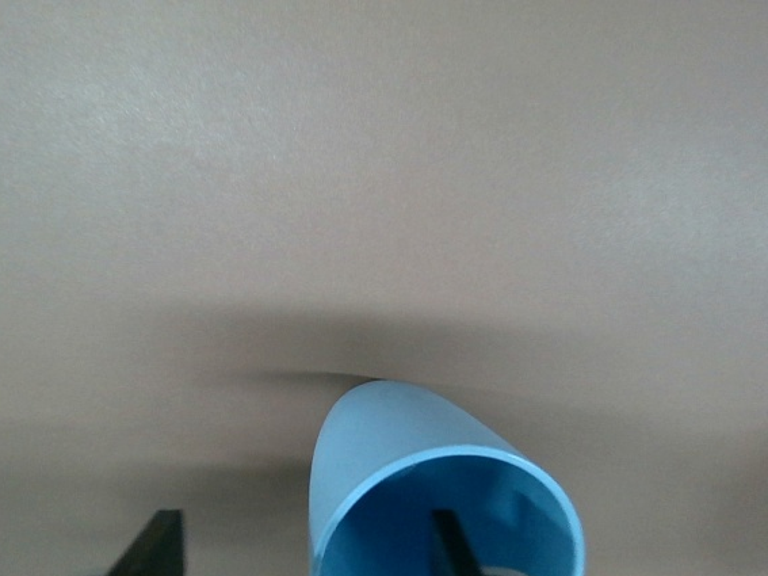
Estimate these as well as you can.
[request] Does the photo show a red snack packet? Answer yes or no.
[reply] No
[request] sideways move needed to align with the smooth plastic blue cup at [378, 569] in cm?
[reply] From here, 2.5 centimeters right.
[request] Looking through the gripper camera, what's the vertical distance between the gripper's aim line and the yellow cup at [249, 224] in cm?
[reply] I can't answer that: there isn't a yellow cup in the photo.
